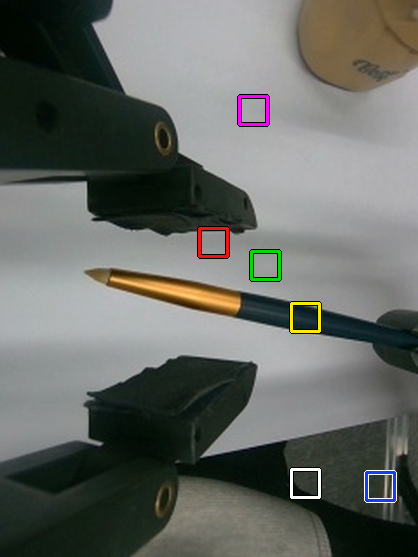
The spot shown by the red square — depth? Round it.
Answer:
Approximately 22cm.
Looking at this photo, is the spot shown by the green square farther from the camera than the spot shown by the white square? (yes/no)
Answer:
No.
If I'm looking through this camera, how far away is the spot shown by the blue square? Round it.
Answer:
Approximately 122cm.
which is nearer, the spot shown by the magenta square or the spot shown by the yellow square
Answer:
The spot shown by the yellow square.
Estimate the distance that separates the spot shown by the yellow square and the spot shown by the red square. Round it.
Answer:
Approximately 10cm.
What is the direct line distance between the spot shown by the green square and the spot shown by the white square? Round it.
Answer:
Approximately 107cm.
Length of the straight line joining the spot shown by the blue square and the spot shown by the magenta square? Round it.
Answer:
Approximately 136cm.
